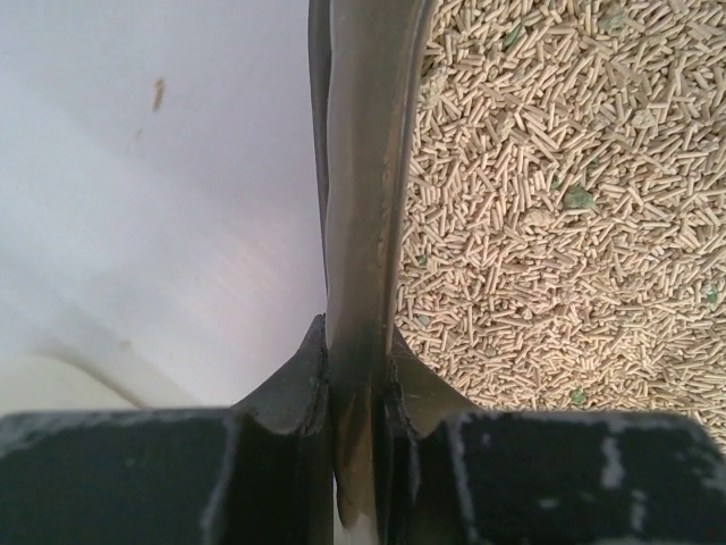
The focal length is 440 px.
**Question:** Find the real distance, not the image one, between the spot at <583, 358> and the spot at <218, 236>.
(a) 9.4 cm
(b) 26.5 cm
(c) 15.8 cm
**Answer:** c

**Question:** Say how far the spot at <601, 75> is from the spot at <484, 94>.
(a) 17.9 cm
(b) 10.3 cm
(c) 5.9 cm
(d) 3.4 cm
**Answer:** d

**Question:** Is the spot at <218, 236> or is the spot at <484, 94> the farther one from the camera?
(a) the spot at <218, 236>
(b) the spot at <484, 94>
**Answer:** a

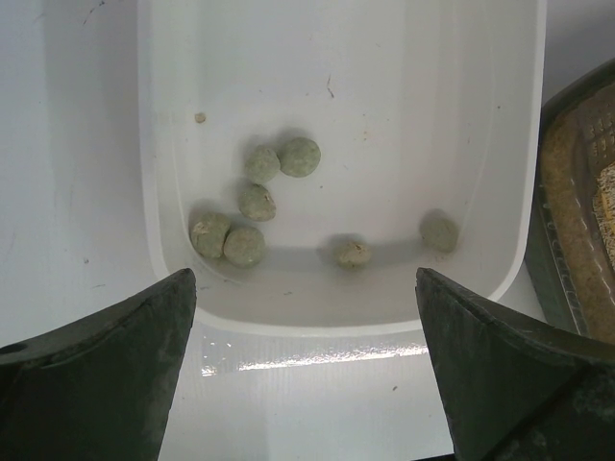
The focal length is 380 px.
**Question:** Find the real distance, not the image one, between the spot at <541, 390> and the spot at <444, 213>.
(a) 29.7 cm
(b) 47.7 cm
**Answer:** a

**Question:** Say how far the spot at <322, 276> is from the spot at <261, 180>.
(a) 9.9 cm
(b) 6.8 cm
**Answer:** a

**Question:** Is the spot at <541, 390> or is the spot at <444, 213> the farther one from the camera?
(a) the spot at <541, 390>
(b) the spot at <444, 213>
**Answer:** b

